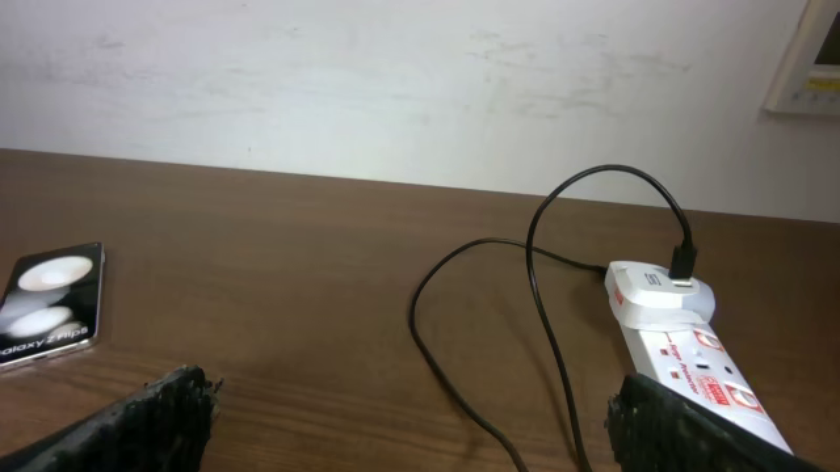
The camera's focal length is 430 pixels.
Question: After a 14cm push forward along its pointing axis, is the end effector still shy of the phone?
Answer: Yes

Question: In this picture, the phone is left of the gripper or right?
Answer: Left

